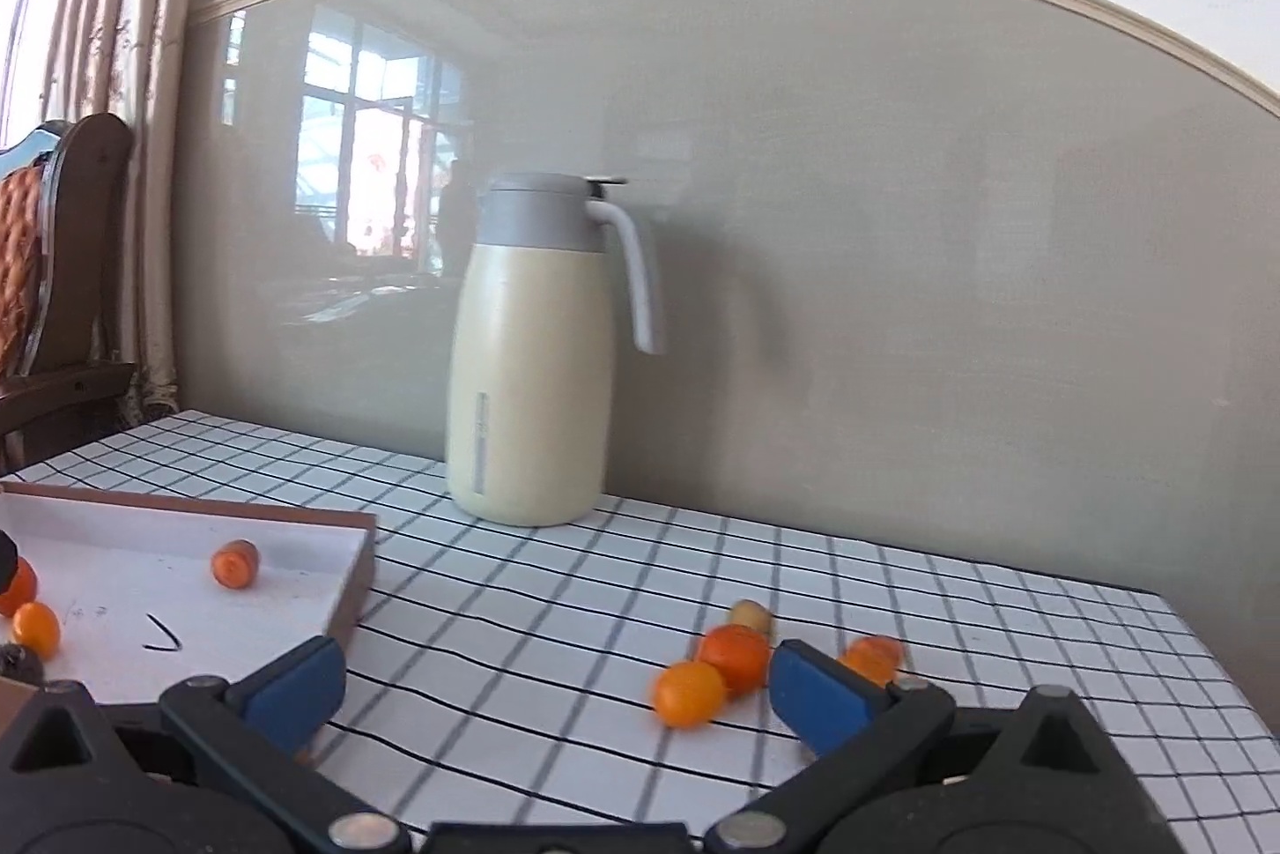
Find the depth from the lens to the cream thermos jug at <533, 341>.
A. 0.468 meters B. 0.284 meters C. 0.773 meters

A.

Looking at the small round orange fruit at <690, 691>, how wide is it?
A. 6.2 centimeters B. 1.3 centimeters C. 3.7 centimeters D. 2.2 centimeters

C.

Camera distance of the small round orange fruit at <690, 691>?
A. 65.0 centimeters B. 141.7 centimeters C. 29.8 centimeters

C.

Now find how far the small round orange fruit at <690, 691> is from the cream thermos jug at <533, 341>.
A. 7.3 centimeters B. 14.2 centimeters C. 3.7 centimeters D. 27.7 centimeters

D.

